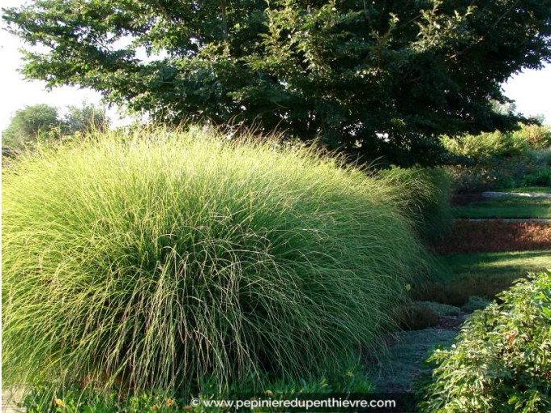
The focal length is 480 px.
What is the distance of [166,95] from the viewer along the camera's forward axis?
737 centimetres

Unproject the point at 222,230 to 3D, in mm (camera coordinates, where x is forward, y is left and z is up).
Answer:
(3071, 336, -151)

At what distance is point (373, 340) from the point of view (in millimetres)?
3779

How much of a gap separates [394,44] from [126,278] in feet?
21.9

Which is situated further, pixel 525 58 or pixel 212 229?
pixel 525 58

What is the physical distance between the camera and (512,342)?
8.06 ft

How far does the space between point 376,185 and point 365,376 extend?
347 cm

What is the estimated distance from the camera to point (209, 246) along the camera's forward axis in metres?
3.04

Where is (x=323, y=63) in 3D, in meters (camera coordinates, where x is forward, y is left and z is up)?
(6.92, -0.69, 2.04)

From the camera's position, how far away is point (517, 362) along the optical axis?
95.4 inches

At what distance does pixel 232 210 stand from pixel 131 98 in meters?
5.88

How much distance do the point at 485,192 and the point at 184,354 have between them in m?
16.9

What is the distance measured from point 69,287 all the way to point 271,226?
1307mm

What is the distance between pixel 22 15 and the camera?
29.0 feet

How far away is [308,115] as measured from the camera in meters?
7.65

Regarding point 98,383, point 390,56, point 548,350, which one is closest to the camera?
point 548,350

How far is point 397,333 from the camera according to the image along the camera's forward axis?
13.8ft

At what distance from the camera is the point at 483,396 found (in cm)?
239

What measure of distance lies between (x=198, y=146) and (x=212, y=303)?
1.64 meters

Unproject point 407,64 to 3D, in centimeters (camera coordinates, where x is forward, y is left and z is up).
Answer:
(712, -195, 209)

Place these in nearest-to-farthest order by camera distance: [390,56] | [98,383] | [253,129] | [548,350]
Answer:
[548,350], [98,383], [390,56], [253,129]

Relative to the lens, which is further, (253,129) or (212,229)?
(253,129)

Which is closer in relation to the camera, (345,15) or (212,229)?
(212,229)
